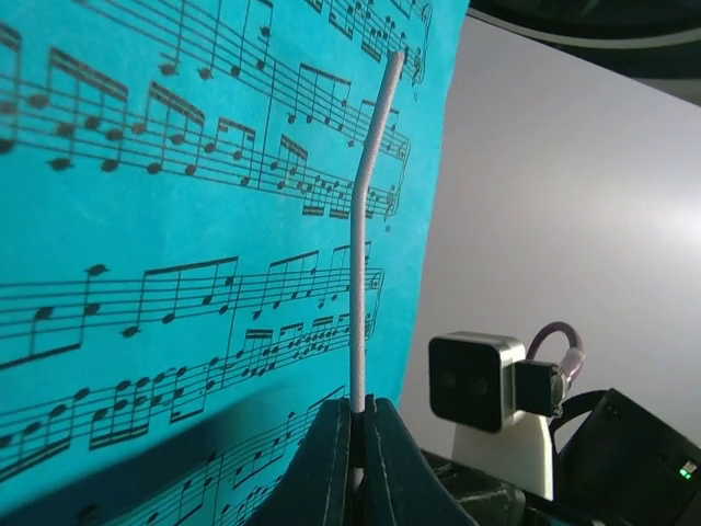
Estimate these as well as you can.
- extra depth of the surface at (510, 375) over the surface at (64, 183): 142 millimeters
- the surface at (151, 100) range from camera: 64 millimeters
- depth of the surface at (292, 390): 117 millimeters
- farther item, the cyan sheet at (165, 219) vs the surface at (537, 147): the surface at (537, 147)
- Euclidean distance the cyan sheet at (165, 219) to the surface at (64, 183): 16 millimeters
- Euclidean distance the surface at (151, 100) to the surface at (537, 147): 597 millimeters
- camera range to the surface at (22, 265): 54 millimeters
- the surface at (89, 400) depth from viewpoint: 65 millimeters
